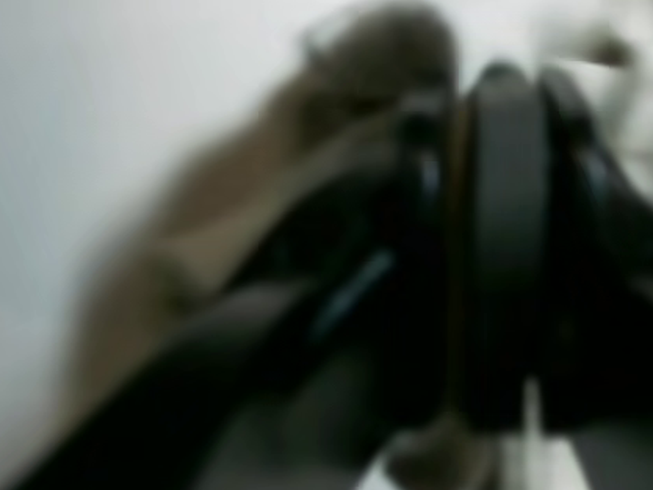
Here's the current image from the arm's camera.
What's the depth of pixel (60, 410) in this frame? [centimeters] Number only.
20.5
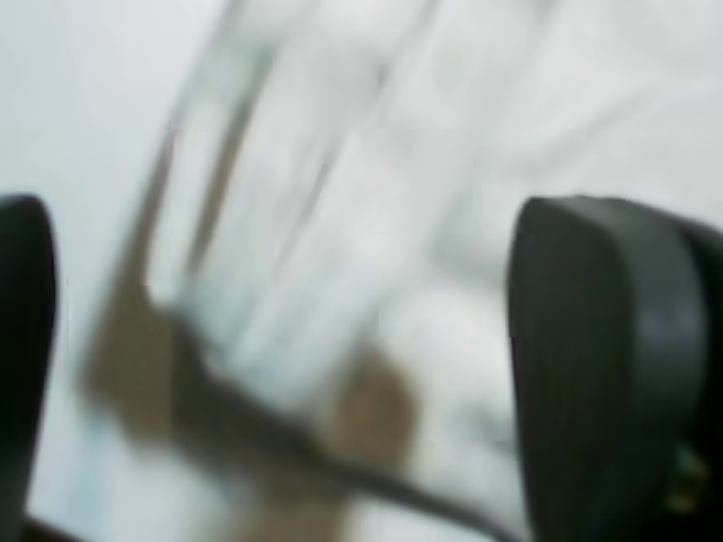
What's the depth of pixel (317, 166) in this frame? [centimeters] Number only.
14.6
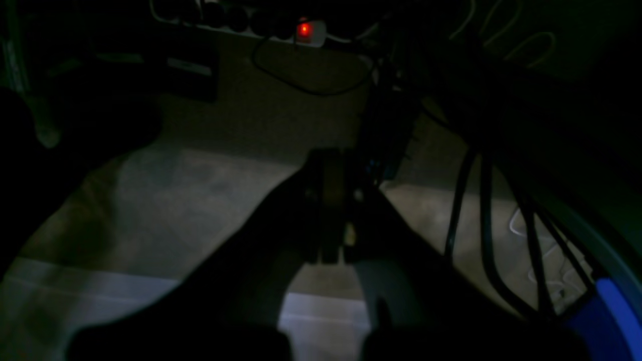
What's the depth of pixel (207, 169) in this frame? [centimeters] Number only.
71.8
